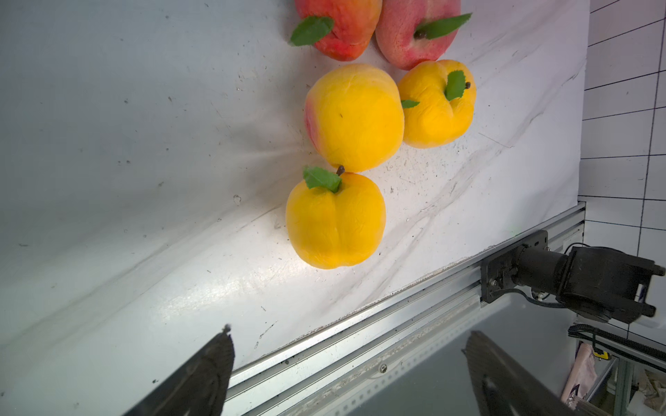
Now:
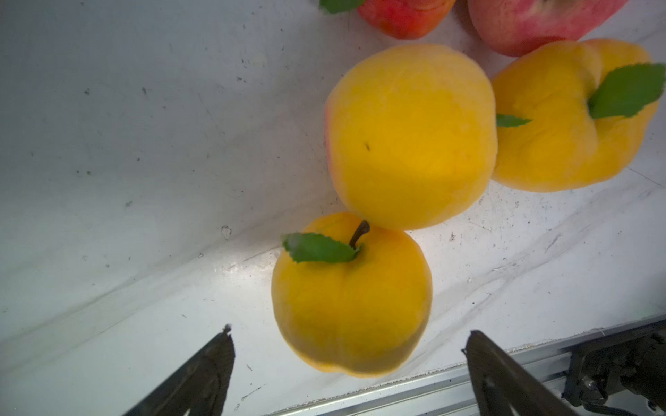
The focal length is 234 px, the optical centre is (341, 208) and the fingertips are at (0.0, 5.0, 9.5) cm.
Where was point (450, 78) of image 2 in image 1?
[376, 79]
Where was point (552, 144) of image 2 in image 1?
[431, 115]
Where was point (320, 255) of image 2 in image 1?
[323, 182]
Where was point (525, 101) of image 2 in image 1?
[415, 93]
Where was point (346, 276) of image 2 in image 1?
[335, 197]
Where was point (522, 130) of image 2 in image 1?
[416, 109]
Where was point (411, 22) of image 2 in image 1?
[348, 51]
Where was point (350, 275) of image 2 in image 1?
[338, 197]
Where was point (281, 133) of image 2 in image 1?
[270, 125]
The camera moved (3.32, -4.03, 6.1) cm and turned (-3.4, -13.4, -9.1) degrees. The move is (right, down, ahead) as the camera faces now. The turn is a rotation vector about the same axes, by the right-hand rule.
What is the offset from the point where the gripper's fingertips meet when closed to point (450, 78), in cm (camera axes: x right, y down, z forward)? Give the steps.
Same point in image 1: (376, 79)
Lens distortion: small, but non-square pixels can throw off triangulation
Estimated depth ≈ 7.8 cm
Right of the camera ≈ 3.6 cm
Down from the camera ≈ -4.1 cm
Offset = (right, down, depth) - fingertips = (3.6, -4.1, 7.8) - (0.0, 5.0, 9.5) = (3.6, -9.1, -1.7) cm
Between the fingers? no
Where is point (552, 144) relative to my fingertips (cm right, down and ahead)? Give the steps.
Same point in image 1: (431, 115)
Lens distortion: small, but non-square pixels can throw off triangulation
Estimated depth ≈ 10.8 cm
Right of the camera ≈ 9.7 cm
Down from the camera ≈ -2.8 cm
Offset = (right, down, depth) - fingertips = (9.7, -2.8, 10.8) - (0.0, 5.0, 9.5) = (9.7, -7.8, 1.3) cm
Between the fingers? no
